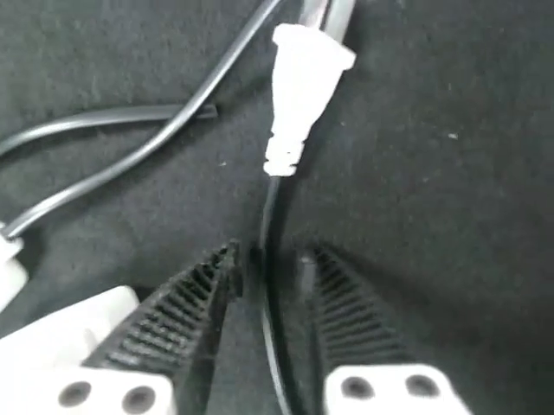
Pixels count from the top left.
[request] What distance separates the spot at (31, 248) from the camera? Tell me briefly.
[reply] The distance between the lens and the spot at (31, 248) is 0.131 m.
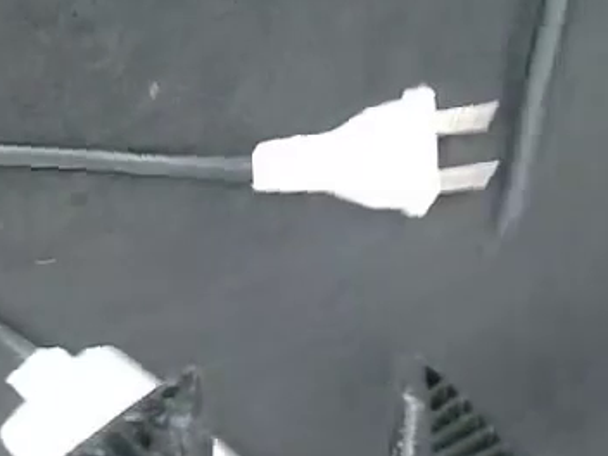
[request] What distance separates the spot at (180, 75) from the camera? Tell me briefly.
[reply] The distance between the lens and the spot at (180, 75) is 0.175 m.
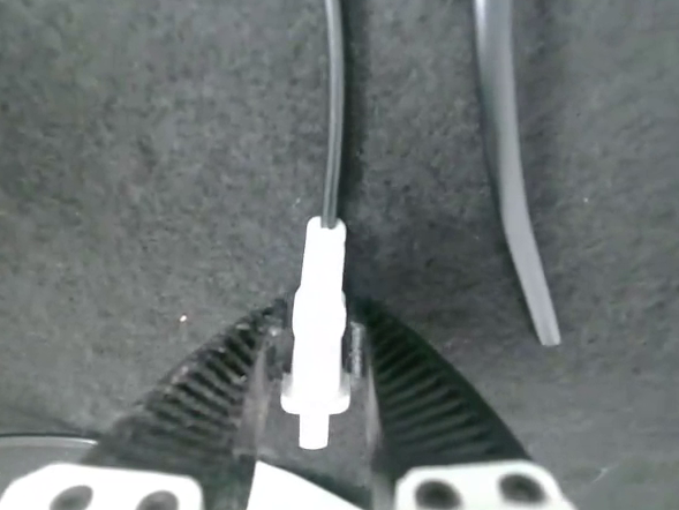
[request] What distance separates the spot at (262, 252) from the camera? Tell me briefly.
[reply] The distance between the lens and the spot at (262, 252) is 0.117 m.
